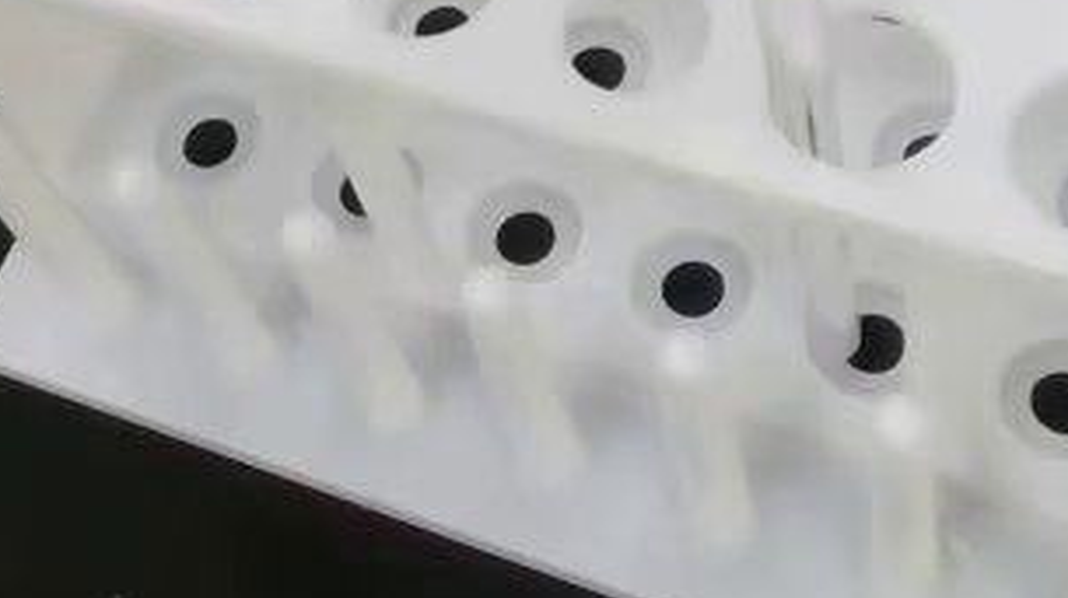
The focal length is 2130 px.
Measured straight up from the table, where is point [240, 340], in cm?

~1.5cm

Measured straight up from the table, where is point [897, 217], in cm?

~8.9cm

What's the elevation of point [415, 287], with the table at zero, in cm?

~2.5cm

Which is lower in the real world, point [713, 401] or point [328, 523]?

point [328, 523]

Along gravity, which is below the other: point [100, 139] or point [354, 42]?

point [100, 139]

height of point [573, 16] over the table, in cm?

~8.3cm

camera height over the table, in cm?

~32.2cm

